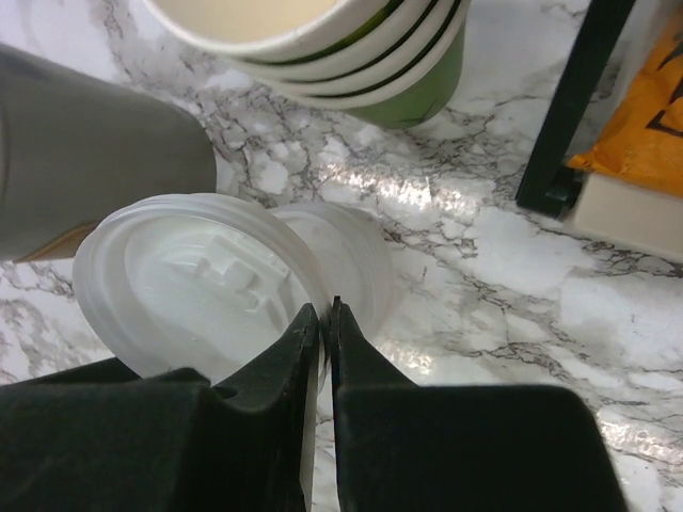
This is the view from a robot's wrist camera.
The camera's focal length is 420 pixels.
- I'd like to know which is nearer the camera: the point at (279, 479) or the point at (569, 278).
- That's the point at (279, 479).
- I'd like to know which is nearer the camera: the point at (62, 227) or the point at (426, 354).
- That's the point at (62, 227).
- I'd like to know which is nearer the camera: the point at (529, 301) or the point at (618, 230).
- That's the point at (618, 230).
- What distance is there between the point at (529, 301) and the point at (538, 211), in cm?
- About 5.2 centimetres, straight-line.
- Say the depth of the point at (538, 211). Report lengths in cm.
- 20.8 centimetres, roughly.
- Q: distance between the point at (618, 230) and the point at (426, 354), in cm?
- I'd say 12.0 centimetres.
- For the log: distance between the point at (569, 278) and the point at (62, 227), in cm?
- 25.8 centimetres
